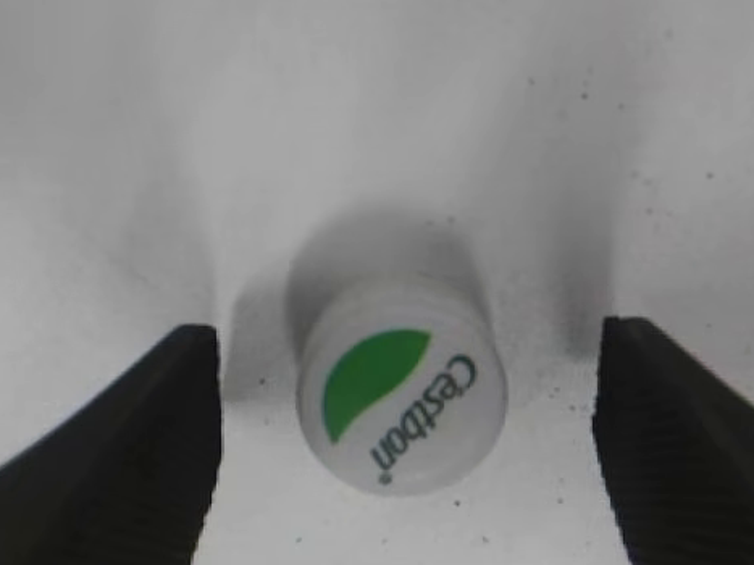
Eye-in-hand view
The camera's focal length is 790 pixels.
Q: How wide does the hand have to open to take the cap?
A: ~0.030 m.
